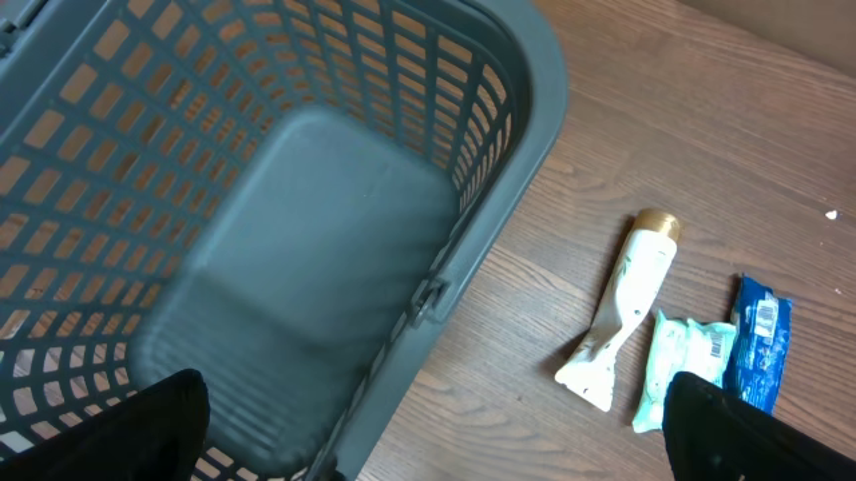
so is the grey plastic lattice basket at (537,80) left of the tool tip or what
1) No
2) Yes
1
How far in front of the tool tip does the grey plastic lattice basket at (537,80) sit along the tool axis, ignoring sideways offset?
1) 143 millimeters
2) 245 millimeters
1
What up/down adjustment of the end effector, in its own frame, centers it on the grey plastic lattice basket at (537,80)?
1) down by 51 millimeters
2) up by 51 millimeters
2
